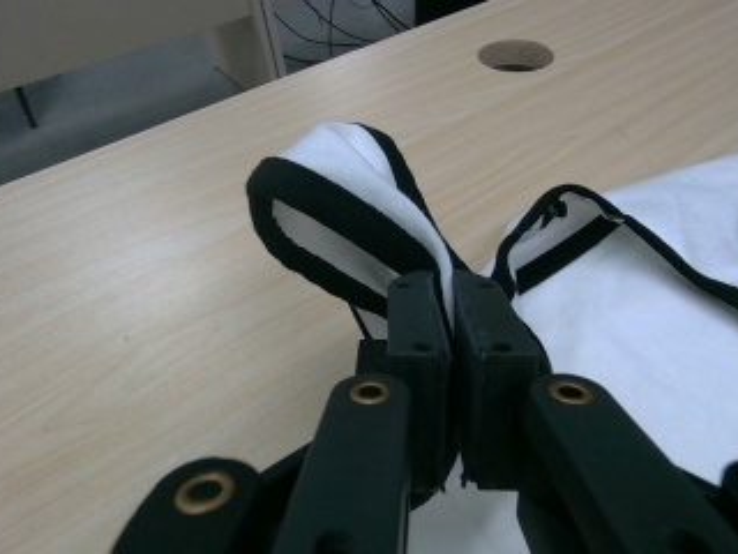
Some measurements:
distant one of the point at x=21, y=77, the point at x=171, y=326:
the point at x=21, y=77
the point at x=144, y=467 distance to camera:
16 centimetres
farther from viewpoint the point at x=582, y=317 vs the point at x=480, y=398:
the point at x=582, y=317
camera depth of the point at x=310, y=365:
18 centimetres
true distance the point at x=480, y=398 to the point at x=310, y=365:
11 centimetres
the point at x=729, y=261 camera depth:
18 centimetres
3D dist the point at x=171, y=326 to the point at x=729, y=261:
21 centimetres
